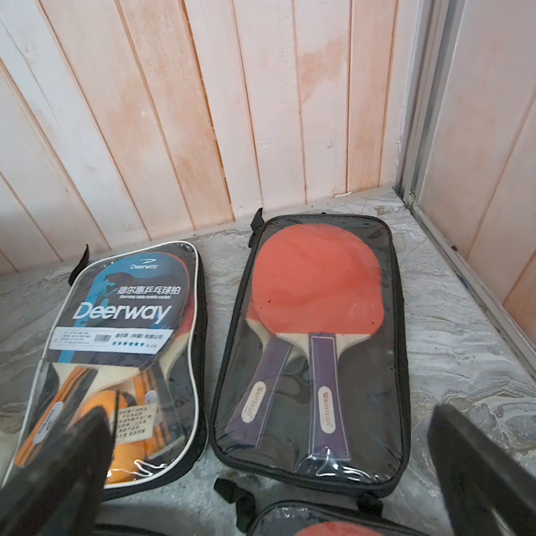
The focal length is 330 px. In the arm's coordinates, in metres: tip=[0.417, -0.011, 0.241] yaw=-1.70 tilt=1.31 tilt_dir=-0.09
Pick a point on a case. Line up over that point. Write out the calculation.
Case: at (310, 424)
Where the gripper would land: below the picture
Offset right in the picture ~ -0.003 m
Offset up in the picture ~ 0.073 m
Picture right, in the arm's axes = (cos(yaw), sin(yaw)) = (cos(-1.70), sin(-1.70)) = (-0.129, -0.992)
Picture up, in the arm's axes = (-sin(yaw), cos(yaw)) = (0.992, -0.129)
Move = offset right * picture right + offset up * picture up = -0.003 * (-0.129, -0.992) + 0.073 * (0.992, -0.129) = (0.073, -0.006) m
Target = tip + move = (0.417, -0.011) + (0.073, -0.006) = (0.490, -0.017) m
Distance to move = sqrt(0.073**2 + (-0.006)**2) = 0.073 m
Lined up to begin with (within 0.02 m)? 0.073 >= 0.02, so no
